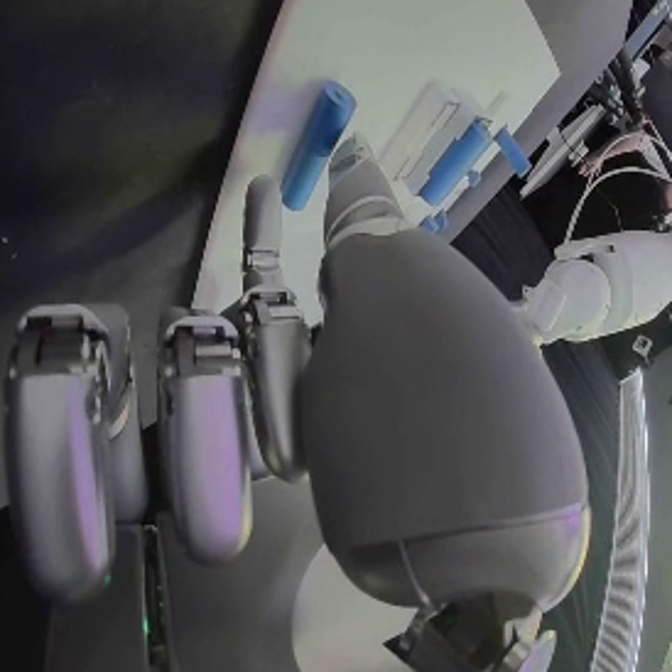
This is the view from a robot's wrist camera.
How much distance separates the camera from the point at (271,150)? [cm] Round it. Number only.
12

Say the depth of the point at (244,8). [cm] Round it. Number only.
7

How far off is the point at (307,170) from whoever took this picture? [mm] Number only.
127

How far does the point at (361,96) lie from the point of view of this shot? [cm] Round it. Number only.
13

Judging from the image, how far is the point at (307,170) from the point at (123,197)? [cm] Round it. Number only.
7

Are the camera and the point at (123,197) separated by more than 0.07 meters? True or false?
true

